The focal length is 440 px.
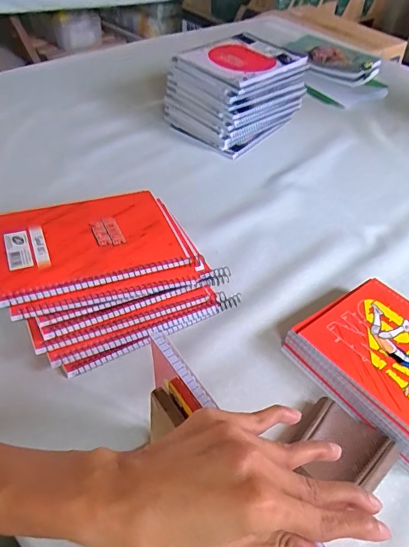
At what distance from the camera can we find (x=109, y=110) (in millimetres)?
931

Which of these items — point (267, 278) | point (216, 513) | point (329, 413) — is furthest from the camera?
point (267, 278)

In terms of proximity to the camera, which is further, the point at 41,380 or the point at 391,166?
the point at 391,166

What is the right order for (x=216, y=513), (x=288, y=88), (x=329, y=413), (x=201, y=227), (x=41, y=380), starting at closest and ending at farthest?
1. (x=216, y=513)
2. (x=329, y=413)
3. (x=41, y=380)
4. (x=201, y=227)
5. (x=288, y=88)

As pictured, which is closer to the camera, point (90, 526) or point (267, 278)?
point (90, 526)

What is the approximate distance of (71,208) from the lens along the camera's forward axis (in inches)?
21.97

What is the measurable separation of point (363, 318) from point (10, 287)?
1.277 ft

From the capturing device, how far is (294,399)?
461 mm

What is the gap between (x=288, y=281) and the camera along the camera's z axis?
0.595 m

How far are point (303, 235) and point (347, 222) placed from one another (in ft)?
0.280

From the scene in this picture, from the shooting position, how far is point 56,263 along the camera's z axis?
1.556 ft

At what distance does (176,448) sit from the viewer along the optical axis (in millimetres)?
225

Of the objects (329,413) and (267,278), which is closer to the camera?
(329,413)

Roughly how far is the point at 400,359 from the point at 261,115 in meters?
0.543

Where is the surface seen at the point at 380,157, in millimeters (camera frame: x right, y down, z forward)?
(343, -223, 865)

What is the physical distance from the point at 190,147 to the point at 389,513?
663 millimetres

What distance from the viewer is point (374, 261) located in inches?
24.99

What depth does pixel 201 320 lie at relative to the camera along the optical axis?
1.734ft

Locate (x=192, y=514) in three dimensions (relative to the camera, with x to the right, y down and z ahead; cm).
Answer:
(-0.6, 11.3, 19.7)

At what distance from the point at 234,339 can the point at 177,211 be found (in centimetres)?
25.3

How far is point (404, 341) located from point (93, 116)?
0.743 metres

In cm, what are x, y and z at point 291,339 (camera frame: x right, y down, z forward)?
(9.9, 7.6, 49.5)

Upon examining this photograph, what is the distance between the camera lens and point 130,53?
1170 millimetres
